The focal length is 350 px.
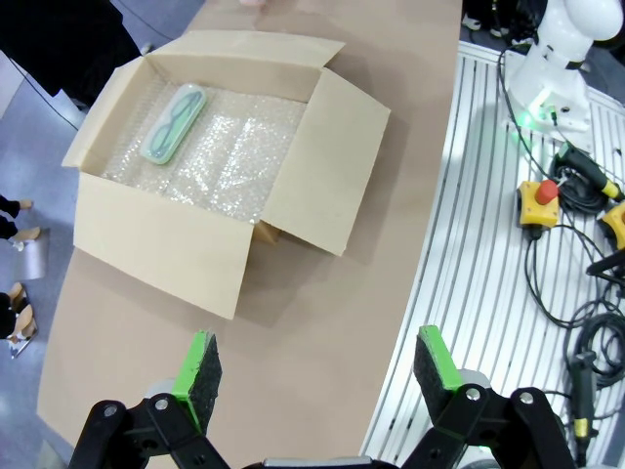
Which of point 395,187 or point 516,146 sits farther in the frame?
point 516,146

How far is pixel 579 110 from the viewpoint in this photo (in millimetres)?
600

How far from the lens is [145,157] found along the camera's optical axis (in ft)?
1.917

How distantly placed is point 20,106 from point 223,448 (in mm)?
3294

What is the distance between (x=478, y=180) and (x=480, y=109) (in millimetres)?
183

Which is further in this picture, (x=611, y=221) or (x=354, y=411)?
(x=611, y=221)

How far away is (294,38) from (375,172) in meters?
0.287

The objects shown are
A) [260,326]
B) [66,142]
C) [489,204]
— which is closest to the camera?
[260,326]

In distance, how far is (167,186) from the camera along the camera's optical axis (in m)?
0.565

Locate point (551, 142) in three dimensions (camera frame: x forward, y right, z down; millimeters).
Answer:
(656, 546, -223)

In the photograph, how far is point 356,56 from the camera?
59.6 cm

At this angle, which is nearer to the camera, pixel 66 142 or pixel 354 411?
pixel 354 411

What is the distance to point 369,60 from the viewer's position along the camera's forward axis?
0.590 m

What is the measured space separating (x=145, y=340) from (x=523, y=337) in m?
0.669

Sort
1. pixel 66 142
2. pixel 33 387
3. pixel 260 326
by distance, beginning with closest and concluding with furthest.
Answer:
pixel 260 326, pixel 33 387, pixel 66 142

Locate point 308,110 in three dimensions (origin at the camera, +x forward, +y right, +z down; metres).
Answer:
(0.449, -0.005, -0.171)

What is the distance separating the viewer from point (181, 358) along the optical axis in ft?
1.624

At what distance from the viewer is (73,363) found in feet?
1.689

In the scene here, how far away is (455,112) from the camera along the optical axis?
703mm

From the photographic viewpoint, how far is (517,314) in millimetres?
578

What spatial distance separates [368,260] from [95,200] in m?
0.440

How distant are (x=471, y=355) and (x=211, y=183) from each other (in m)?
0.539

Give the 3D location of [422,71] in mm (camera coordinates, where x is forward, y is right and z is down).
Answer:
(570, 200, -304)
